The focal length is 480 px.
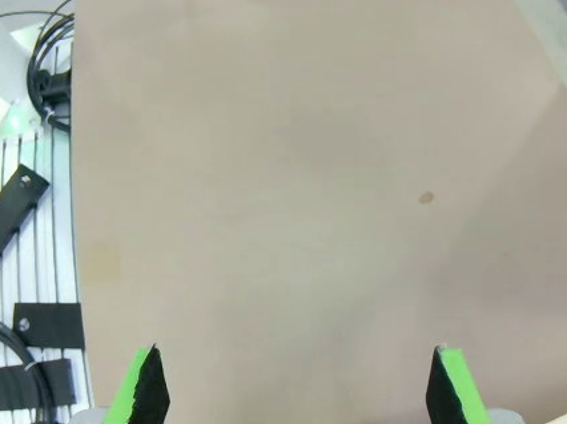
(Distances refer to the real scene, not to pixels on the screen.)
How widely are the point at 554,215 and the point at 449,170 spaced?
12.8cm

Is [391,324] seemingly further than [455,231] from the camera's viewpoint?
No

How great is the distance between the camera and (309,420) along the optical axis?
15.55 inches

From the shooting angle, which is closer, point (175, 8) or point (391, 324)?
point (391, 324)

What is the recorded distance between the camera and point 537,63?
535 mm

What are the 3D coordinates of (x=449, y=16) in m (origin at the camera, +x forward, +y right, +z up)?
(0.561, 0.214, 0.251)

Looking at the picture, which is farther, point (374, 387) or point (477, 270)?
point (477, 270)

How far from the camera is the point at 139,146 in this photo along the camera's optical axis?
1.638 ft

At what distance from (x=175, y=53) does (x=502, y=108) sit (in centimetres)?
38.9

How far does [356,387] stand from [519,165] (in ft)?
0.961

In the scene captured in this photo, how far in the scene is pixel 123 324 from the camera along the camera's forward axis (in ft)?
1.407

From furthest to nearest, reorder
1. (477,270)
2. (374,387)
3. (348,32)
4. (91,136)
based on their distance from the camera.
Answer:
(348,32) → (91,136) → (477,270) → (374,387)

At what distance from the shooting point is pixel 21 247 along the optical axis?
0.614m

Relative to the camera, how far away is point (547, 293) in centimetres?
43.0

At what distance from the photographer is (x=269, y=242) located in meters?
0.457

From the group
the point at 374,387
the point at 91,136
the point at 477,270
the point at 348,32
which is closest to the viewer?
the point at 374,387

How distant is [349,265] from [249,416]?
16.6 cm

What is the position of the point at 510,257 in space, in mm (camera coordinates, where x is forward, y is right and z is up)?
(445, 227, -44)

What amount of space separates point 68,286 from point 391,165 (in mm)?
436

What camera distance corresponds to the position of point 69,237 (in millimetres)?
620

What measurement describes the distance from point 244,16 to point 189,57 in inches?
3.53

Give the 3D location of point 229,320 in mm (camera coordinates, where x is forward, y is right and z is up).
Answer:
(430, -49, -99)

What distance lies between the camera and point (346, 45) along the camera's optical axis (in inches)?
21.38
